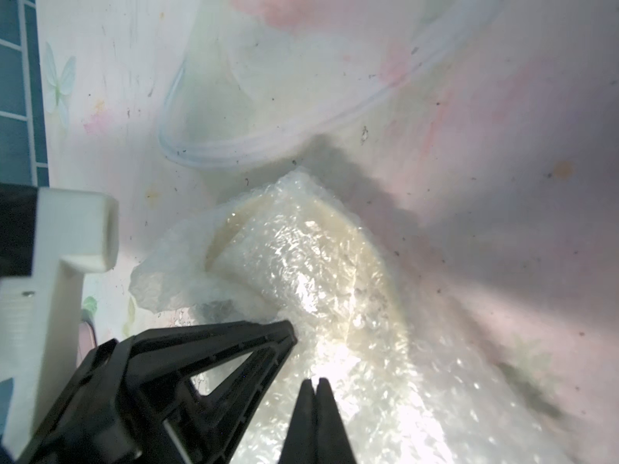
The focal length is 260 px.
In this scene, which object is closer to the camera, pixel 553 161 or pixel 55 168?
pixel 553 161

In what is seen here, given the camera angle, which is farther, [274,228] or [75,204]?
[274,228]

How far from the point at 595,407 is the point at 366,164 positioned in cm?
13.5

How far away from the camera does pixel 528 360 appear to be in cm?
11.4

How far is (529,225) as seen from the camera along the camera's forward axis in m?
0.111

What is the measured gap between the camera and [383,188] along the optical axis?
13.9cm

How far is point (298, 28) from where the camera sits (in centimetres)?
15.8

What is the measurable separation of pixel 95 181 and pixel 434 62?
1.212ft

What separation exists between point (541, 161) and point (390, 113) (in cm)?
6.6

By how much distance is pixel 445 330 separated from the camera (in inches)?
5.04

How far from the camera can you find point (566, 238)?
0.106m

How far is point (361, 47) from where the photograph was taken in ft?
0.460

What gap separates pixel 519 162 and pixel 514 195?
1.3cm

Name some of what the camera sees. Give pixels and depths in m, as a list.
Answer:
- wrapped plate [336,256]: 0.141 m

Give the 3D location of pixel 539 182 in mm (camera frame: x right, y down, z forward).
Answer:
(94, -19, 109)

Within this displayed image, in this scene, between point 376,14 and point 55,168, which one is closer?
point 376,14

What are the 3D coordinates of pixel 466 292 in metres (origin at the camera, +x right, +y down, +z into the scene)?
(0.074, 0.026, 0.124)

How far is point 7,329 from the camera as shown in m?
0.097
